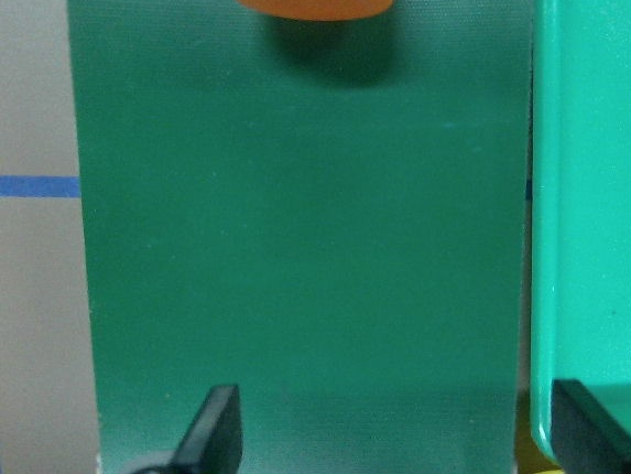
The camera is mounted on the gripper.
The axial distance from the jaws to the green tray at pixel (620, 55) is ninety millimetres.
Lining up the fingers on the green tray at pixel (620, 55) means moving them one hundred eleven millimetres right and one hundred twenty millimetres up.
